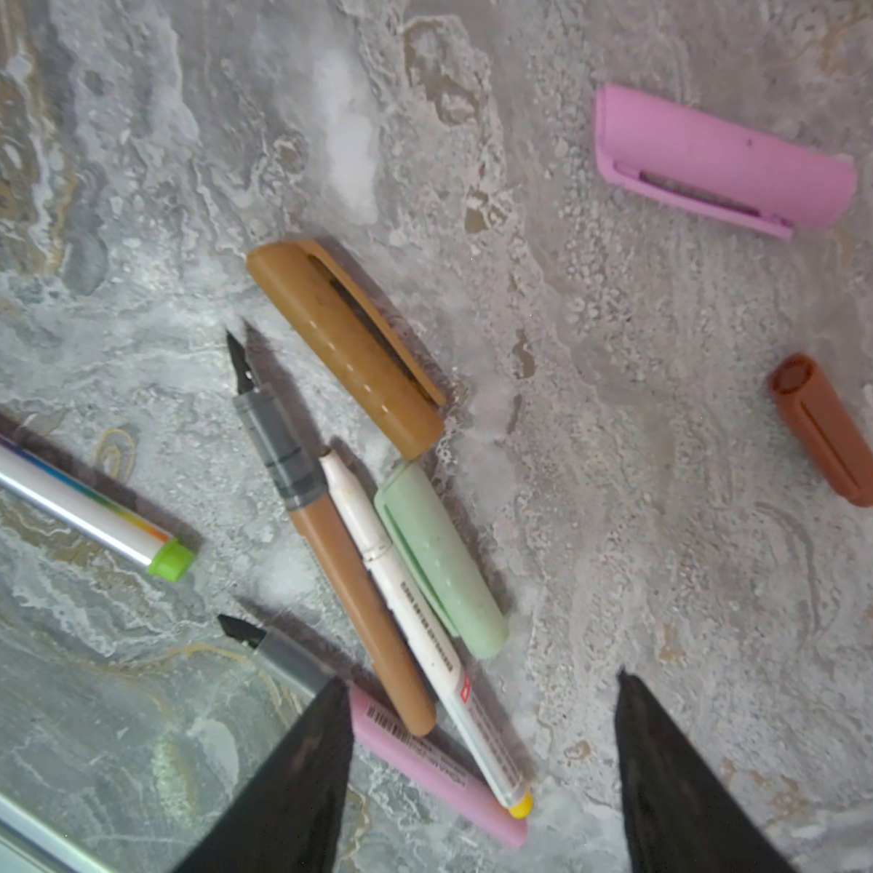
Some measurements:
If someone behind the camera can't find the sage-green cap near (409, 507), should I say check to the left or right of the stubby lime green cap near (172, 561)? right
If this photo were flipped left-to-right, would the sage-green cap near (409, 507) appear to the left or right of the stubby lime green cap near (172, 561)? left
